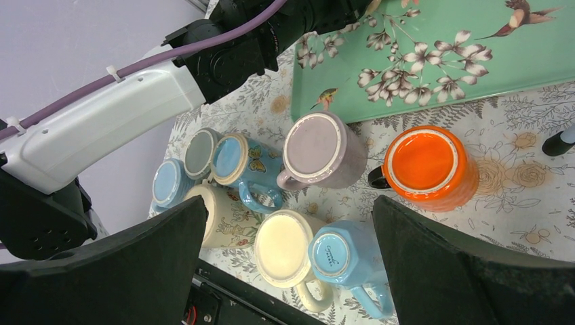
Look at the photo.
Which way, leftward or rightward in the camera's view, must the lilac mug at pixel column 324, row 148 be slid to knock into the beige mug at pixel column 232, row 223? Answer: Leftward.
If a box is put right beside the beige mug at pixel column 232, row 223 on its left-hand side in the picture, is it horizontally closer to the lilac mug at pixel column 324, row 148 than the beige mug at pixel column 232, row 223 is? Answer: No.
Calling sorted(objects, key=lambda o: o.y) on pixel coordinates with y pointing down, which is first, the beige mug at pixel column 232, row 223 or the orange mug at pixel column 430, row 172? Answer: The orange mug.
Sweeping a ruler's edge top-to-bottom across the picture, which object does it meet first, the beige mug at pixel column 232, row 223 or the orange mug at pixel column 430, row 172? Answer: The orange mug.
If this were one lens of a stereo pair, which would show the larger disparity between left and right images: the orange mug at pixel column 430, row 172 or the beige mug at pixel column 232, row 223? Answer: The orange mug.
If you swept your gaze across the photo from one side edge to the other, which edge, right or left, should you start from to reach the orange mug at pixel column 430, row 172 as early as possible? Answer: Right.
